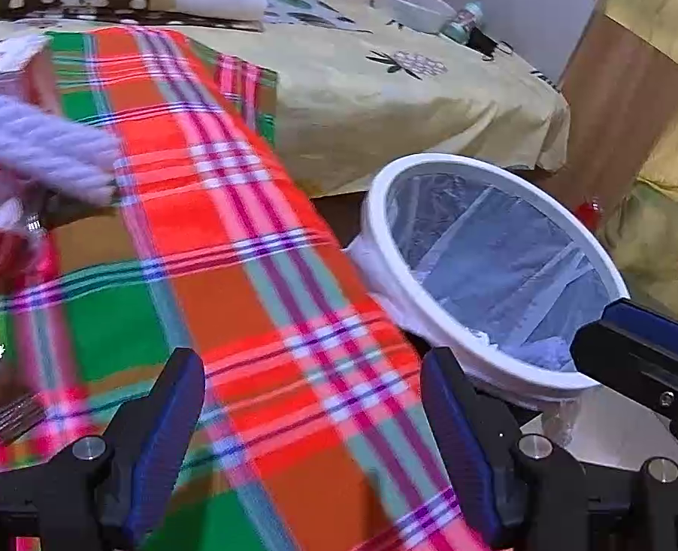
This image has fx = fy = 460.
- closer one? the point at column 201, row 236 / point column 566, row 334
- The point at column 201, row 236
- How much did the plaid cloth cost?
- Can't tell from a photo.
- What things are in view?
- A plaid cloth-covered surface, a lined white-rimmed bin, a surface with a pale patterned cover, a pale purple ropelike item, and black gripper parts.
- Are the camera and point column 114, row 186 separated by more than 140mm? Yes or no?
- Yes
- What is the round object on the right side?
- It is a white-rimmed bin with a translucent plastic liner.
